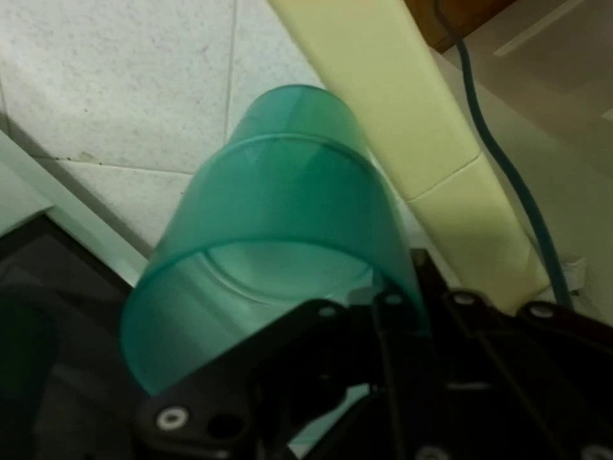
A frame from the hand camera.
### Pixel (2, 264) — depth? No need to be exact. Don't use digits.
nineteen centimetres

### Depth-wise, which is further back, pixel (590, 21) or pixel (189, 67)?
pixel (590, 21)

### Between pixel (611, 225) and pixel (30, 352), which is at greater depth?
pixel (611, 225)

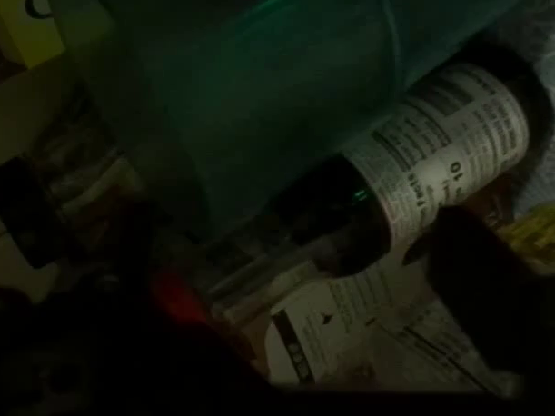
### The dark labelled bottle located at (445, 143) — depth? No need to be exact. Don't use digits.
twenty-four centimetres

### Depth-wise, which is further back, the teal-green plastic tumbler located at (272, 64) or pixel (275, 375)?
pixel (275, 375)

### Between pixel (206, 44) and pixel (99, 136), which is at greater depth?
pixel (99, 136)

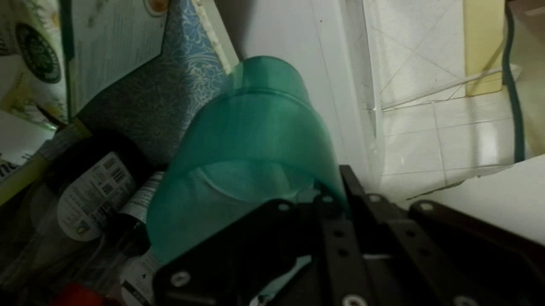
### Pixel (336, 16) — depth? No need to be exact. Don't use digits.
thirty-one centimetres

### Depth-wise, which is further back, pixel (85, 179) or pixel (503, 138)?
pixel (503, 138)

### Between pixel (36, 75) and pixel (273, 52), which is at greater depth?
pixel (273, 52)

